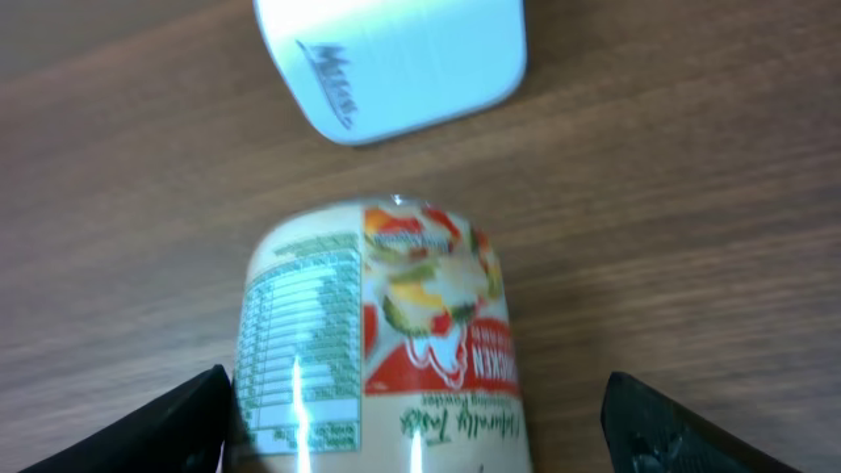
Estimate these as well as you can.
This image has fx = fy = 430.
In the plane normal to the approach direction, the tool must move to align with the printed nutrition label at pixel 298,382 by 0.020 m to the left and 0.017 m up.
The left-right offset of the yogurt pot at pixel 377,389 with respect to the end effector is 0.006 m to the left.
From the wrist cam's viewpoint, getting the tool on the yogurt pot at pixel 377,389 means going up.
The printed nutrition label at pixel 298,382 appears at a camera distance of 0.074 m.
